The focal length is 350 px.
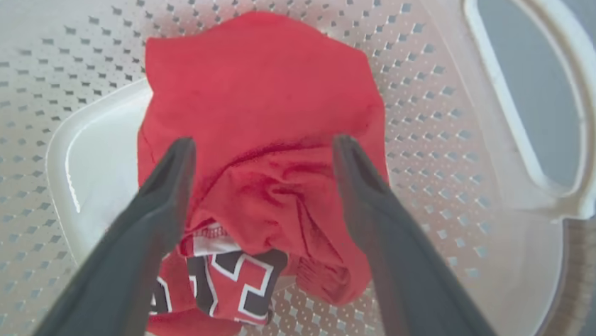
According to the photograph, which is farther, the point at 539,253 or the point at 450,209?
the point at 450,209

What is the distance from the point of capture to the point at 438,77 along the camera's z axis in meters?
0.220

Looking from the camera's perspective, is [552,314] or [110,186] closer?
[552,314]

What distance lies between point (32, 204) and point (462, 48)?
0.908 feet

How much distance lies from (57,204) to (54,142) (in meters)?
0.044

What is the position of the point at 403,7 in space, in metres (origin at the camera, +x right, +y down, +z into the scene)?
(0.064, -0.097, 0.208)

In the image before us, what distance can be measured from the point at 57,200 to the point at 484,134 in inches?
11.02

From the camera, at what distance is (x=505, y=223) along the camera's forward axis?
0.206m

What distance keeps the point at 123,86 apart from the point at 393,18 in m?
0.199

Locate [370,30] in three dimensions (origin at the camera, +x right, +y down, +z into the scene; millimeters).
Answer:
(52, -98, 246)

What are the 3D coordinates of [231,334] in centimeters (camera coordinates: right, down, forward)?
(-4.5, 11.0, 24.4)

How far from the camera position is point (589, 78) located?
144 mm

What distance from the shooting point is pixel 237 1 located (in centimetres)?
20.1

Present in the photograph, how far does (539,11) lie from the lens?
14.7 cm

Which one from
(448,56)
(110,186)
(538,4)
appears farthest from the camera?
(110,186)

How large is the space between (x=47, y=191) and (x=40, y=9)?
0.134 m

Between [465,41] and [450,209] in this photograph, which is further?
[450,209]

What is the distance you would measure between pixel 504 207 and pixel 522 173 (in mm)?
25

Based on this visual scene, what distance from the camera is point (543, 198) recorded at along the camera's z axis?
182 millimetres

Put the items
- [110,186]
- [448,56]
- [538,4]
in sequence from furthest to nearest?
[110,186] → [448,56] → [538,4]

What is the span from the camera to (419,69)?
0.231 metres

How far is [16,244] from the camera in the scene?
0.654 ft

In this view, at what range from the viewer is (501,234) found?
20.8 cm
